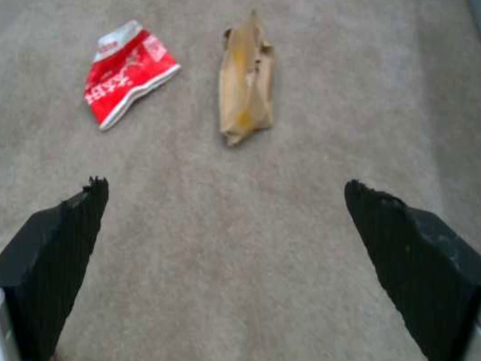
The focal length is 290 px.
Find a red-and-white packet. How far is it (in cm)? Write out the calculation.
Position in the image: (132, 63)
Opposite edges: (86, 99), (158, 39)
Apparent span = √((158 − 86)² + (99 − 39)²) = 94 px
Physical span ≈ 14.9 cm
Depth = focal length × physical span / apparent span = 290 × 14.9 / 94 = 46.0 cm
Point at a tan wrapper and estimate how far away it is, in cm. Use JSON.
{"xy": [246, 69], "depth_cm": 44.3}
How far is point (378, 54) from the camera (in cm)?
55.5
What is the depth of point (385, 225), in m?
0.099
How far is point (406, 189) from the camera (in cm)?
40.5
